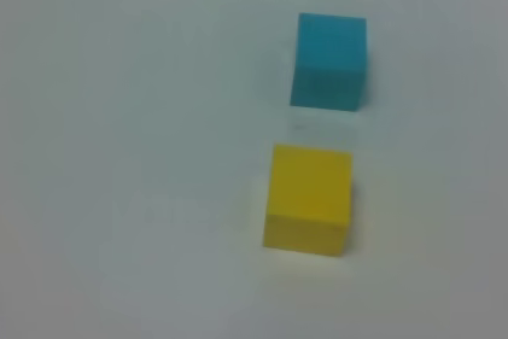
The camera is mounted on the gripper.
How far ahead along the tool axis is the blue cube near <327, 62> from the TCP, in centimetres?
Approx. 27.6 centimetres.

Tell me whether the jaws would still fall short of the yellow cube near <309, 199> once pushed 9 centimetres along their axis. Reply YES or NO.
YES

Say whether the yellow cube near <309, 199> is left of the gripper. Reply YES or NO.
NO

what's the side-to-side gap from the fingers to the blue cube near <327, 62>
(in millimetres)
65 millimetres to the right.

